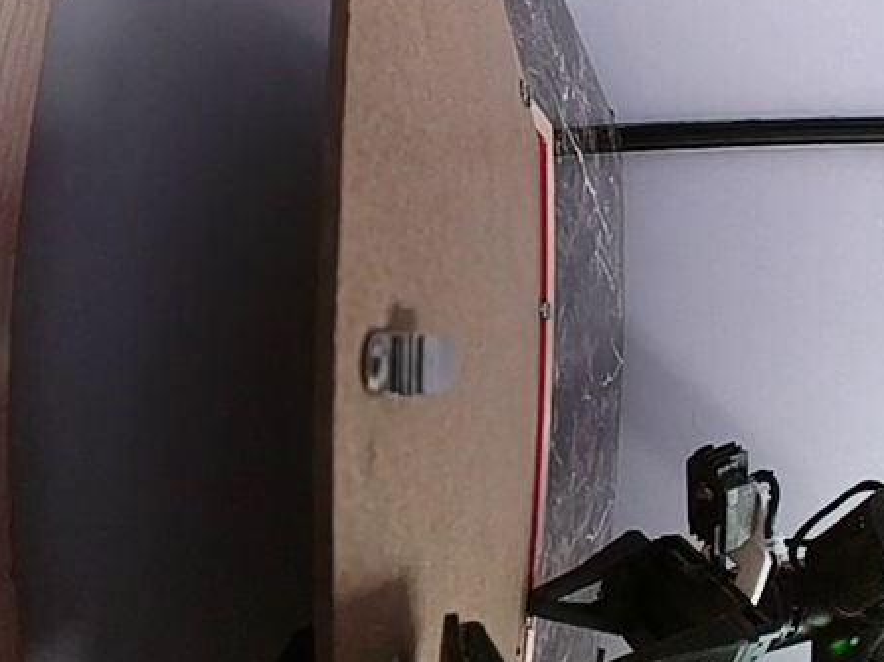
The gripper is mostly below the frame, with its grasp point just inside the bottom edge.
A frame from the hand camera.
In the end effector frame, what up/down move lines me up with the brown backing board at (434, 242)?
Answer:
Shift 5.0 cm up to line up.
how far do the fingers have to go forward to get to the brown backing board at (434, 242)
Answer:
Looks like 4.2 cm.
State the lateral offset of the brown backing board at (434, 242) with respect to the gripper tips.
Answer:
It's 0.7 cm right.
